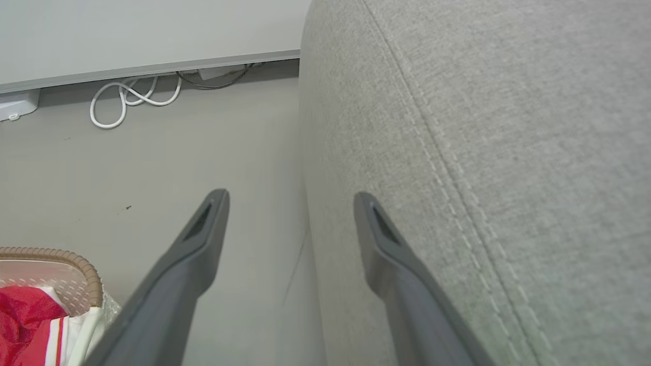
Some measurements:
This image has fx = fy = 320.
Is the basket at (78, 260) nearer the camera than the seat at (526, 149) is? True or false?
false
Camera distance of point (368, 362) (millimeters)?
137 mm.
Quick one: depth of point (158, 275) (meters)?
0.069 m.
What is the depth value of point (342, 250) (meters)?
0.177 m from the camera.
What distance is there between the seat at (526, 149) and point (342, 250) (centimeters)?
They're about 10.0 cm apart.
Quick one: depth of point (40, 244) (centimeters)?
The depth is 43.4 cm.
